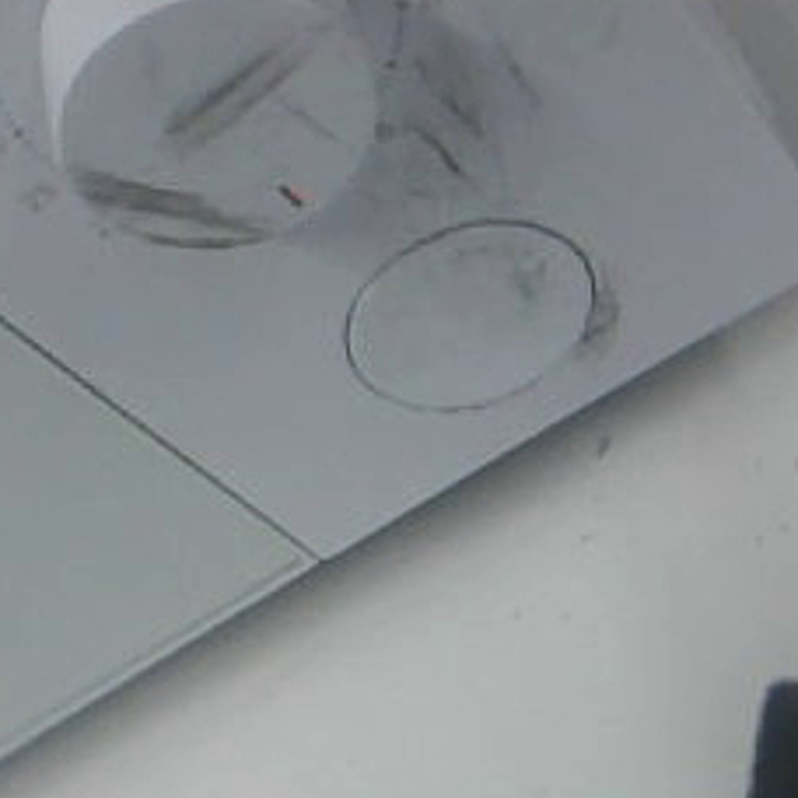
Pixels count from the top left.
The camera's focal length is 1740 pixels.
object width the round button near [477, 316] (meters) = 0.03
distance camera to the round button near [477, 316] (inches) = 10
